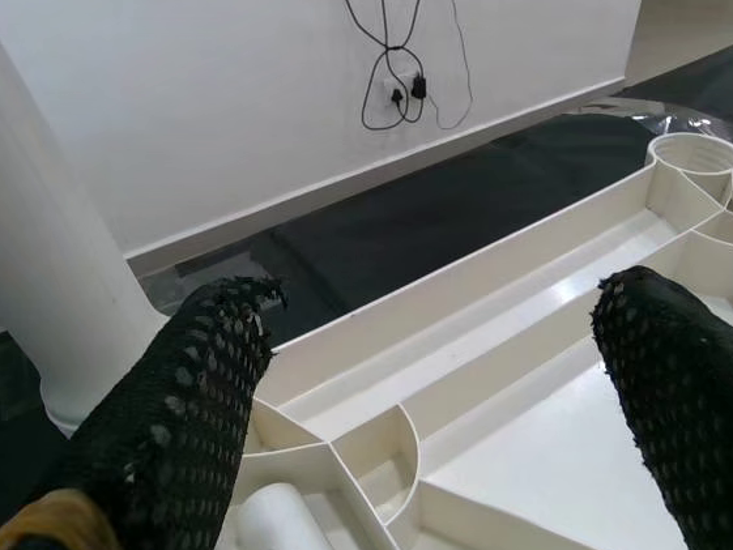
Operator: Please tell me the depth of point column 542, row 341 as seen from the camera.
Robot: I'd say 23.6 cm.
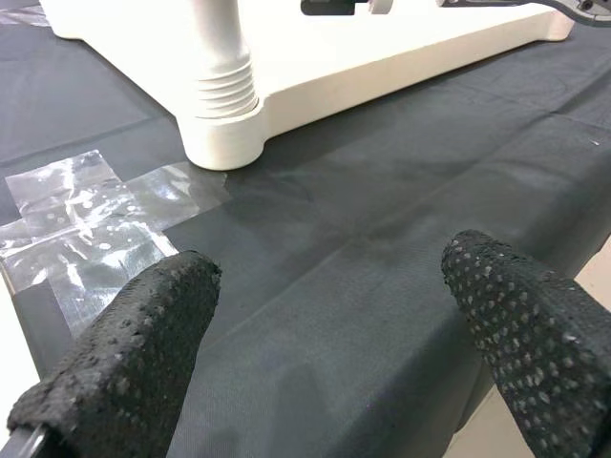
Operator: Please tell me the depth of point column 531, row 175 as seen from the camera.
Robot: I'd say 28.5 cm.
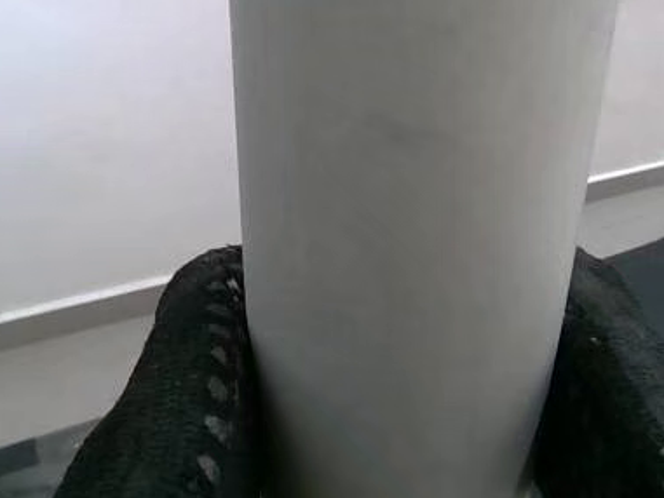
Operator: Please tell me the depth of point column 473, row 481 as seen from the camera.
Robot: I'd say 7.3 cm.
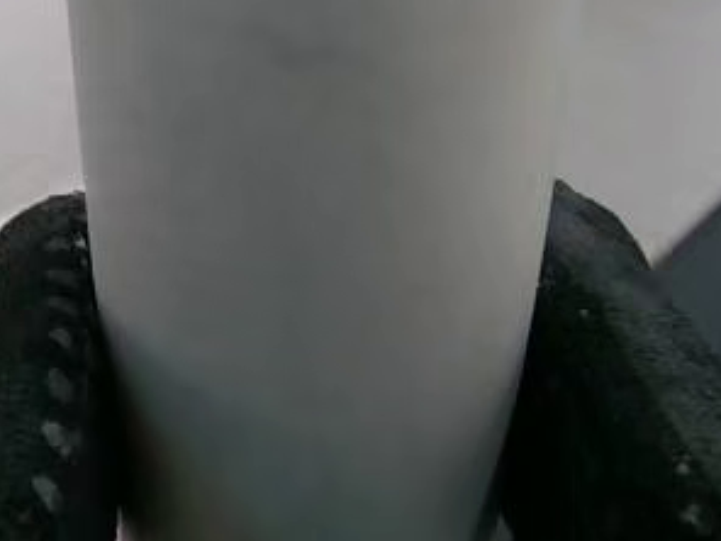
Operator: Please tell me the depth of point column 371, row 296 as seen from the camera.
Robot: I'd say 6.3 cm.
